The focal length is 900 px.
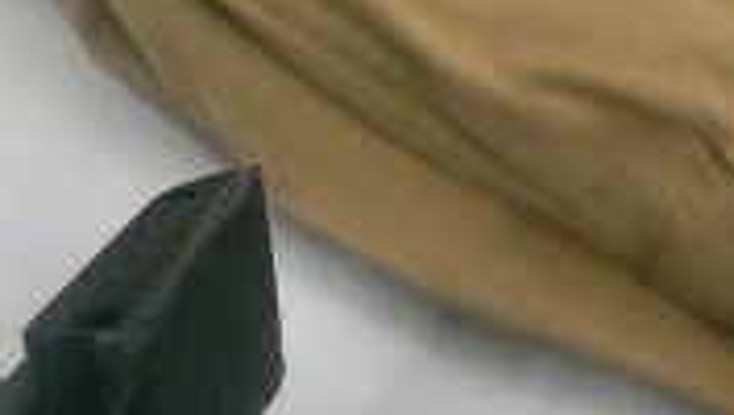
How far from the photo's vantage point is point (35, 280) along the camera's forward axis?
0.525ft

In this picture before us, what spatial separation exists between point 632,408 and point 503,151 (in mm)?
50

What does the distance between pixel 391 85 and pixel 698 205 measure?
0.185 feet

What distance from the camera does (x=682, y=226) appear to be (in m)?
0.152

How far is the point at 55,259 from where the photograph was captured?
0.162 m

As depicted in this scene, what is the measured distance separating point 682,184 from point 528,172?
27 mm

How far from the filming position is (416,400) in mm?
151

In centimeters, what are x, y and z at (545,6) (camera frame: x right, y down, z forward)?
(3.3, -3.6, 16.6)

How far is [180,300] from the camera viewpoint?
0.083 metres

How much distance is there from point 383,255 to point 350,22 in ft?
0.129

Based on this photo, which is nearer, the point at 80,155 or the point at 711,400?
the point at 711,400

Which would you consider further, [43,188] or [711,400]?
[43,188]

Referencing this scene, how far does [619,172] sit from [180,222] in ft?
0.289

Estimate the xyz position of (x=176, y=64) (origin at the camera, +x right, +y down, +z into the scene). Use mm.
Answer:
(-33, -25, 168)

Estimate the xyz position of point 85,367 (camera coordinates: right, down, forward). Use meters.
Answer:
(-0.022, 0.013, 0.074)

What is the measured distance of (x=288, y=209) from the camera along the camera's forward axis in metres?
0.163

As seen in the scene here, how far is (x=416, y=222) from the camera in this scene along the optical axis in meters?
0.158

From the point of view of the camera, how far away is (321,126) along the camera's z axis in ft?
0.519

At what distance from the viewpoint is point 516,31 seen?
0.535 ft

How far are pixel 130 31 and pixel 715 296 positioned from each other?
117 mm
